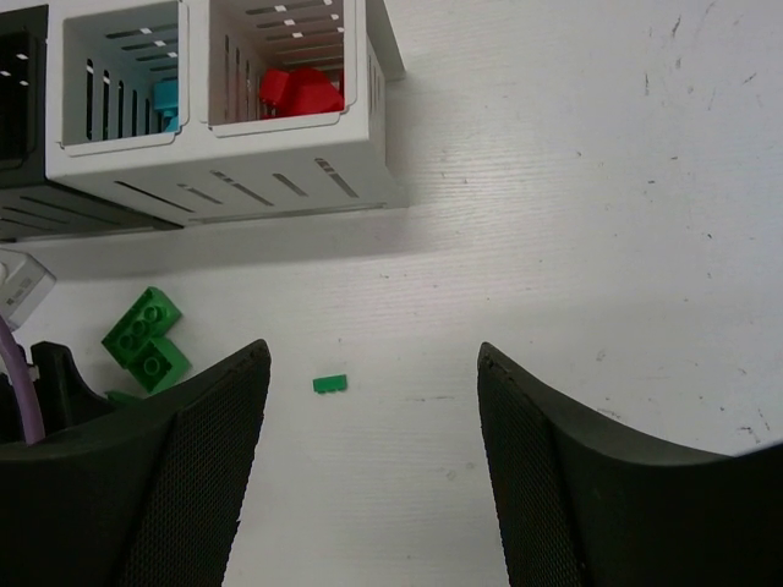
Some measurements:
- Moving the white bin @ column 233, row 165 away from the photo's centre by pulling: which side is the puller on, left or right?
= left
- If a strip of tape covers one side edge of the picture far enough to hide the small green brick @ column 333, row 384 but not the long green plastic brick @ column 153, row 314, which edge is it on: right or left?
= right
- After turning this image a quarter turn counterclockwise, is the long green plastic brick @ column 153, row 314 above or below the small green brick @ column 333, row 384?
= below
